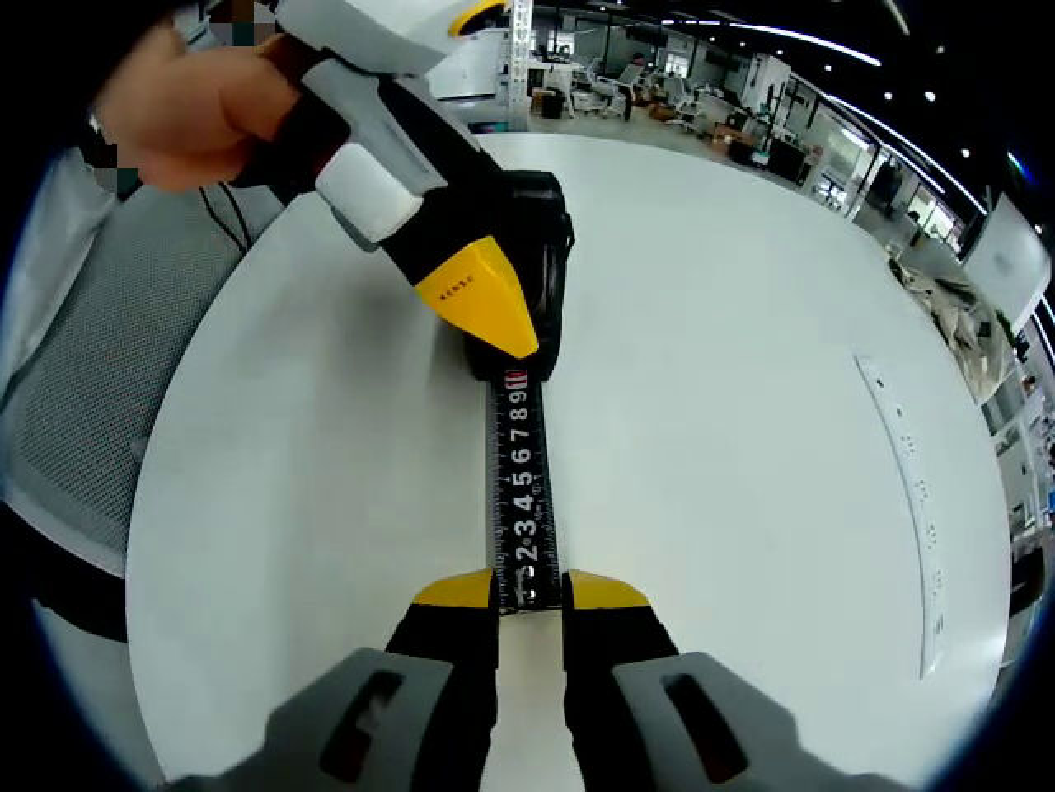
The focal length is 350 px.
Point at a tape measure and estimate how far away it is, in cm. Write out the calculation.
Pixel: (521, 499)
Edges: (489, 493), (550, 486)
Apparent span = sqrt((550 - 489)^2 + (493 - 486)^2) = 61 px
Actual span: about 2.3 cm
Depth = focal length * actual span / apparent span = 350 * 2.3 / 61 = 13.2 cm
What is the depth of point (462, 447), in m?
0.154
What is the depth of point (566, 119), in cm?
289.7
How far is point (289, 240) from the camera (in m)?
0.252
